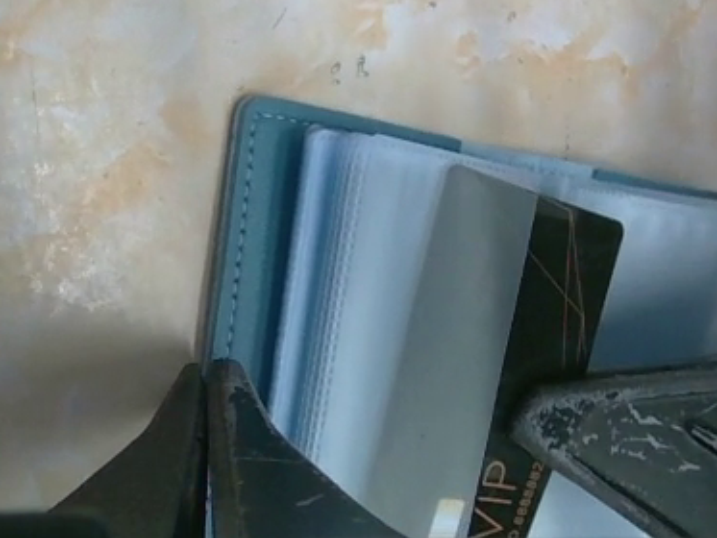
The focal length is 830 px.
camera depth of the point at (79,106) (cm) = 12.8
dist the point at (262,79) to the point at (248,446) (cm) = 7.6
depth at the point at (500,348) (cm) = 19.3
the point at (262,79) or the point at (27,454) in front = point at (27,454)
